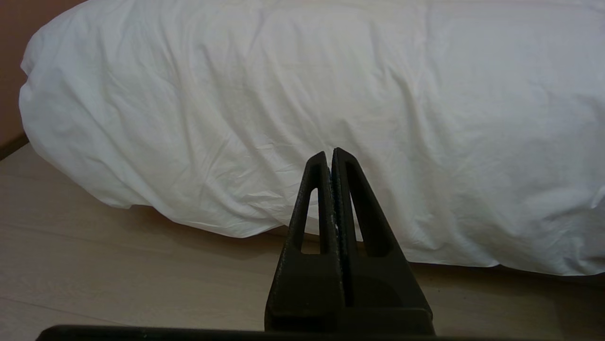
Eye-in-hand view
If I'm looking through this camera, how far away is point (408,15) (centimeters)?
54.7 cm
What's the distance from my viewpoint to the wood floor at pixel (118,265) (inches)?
33.1 in
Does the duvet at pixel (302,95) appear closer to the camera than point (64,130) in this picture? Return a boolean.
True
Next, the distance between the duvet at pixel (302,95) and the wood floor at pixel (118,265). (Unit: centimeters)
71.7 cm
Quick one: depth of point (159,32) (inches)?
22.0 in
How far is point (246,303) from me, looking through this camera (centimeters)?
76.4 cm
